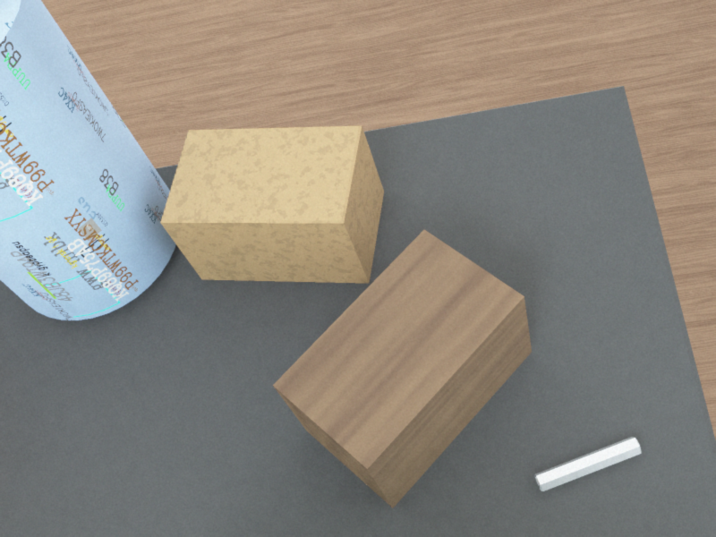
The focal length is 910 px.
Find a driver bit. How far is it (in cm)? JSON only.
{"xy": [588, 464], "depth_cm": 28.5}
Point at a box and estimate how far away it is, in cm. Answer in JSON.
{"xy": [277, 204], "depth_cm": 31.7}
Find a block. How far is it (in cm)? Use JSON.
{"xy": [408, 365], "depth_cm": 27.8}
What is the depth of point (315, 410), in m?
0.277
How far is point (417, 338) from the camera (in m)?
0.282
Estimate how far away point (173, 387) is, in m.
0.339
